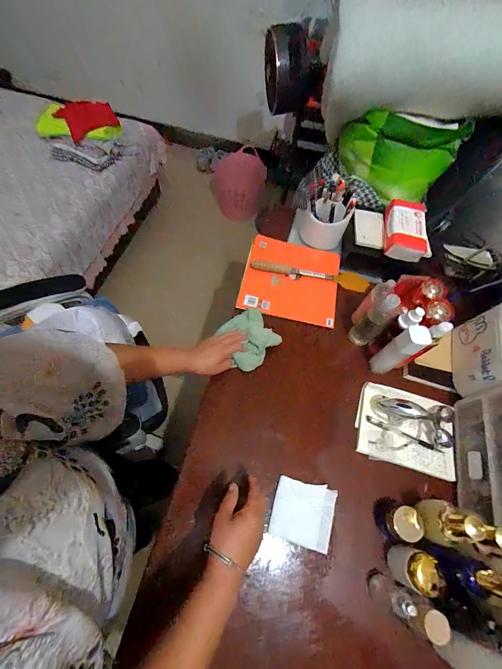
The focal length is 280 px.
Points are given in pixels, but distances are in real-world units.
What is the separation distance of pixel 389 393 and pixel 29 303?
104.4cm

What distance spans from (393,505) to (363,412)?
0.574 feet

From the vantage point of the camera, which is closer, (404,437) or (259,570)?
(259,570)

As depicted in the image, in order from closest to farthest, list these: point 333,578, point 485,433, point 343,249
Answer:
1. point 333,578
2. point 485,433
3. point 343,249

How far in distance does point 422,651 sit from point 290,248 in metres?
0.83

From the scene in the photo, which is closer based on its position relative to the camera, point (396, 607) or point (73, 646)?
point (73, 646)

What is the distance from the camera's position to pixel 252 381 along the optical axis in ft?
2.03

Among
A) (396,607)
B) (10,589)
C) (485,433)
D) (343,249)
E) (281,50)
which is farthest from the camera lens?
(281,50)

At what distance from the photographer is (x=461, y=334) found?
65.9cm

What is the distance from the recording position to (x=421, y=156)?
3.104 feet

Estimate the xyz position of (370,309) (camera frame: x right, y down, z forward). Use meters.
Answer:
(0.260, -0.055, 0.606)

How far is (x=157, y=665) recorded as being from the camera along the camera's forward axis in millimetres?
283

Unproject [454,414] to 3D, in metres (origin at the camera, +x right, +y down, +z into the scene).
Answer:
(0.441, 0.174, 0.602)

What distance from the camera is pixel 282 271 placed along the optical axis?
0.76m

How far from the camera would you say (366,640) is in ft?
1.40

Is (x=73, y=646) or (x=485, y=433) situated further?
(x=485, y=433)

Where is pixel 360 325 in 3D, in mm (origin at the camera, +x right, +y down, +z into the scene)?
(265, -21, 672)

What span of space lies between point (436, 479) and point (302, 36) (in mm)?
1592

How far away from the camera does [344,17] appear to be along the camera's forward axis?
79.6cm

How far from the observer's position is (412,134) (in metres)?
0.90

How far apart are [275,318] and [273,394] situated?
0.615 feet

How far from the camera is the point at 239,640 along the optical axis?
42.2 cm

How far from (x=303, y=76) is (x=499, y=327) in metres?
1.40
